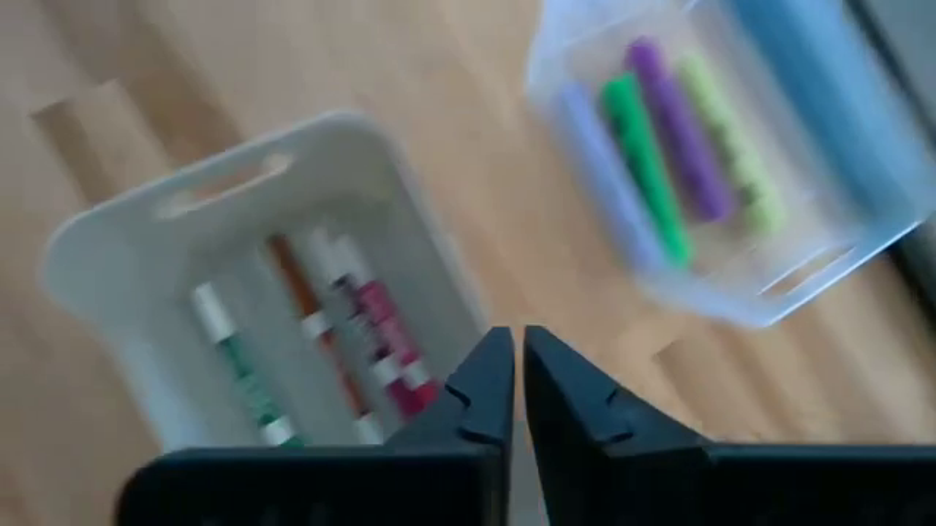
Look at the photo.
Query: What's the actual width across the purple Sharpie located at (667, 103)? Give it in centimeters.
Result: 2.3
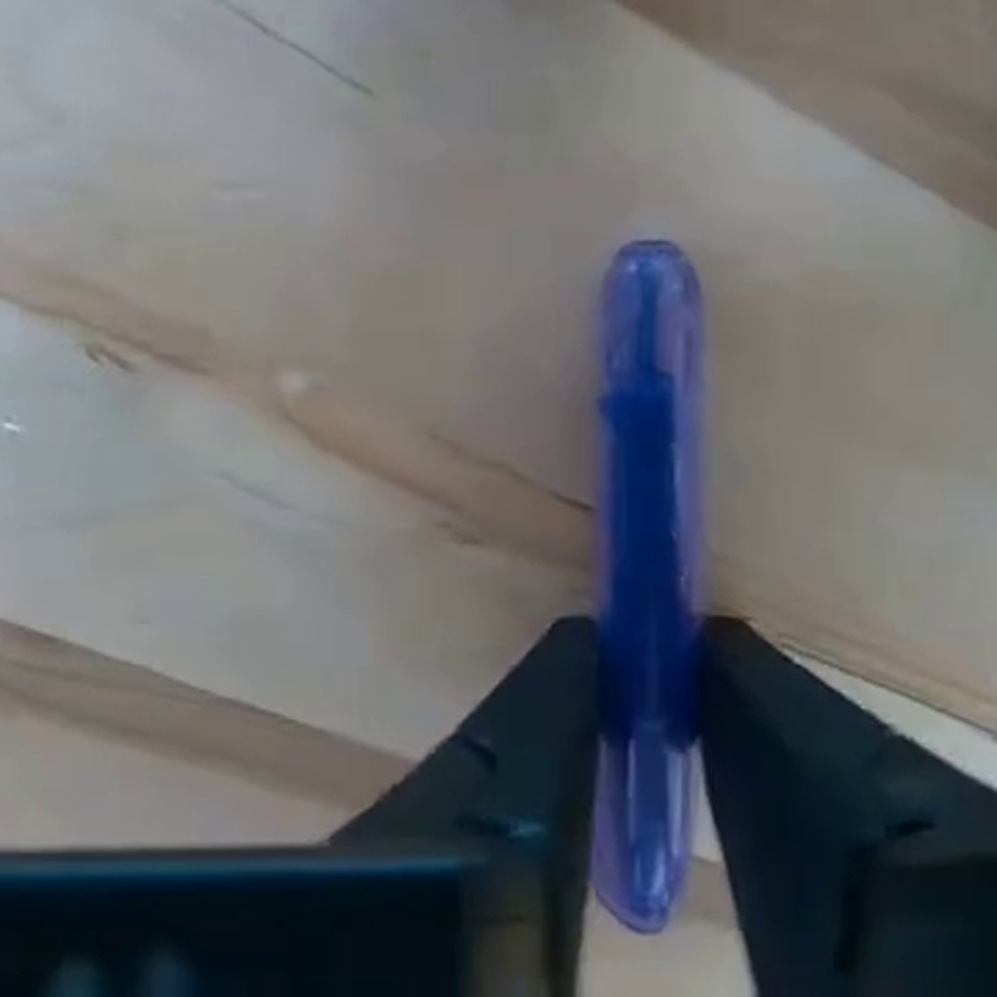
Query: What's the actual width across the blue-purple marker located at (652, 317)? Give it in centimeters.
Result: 1.1
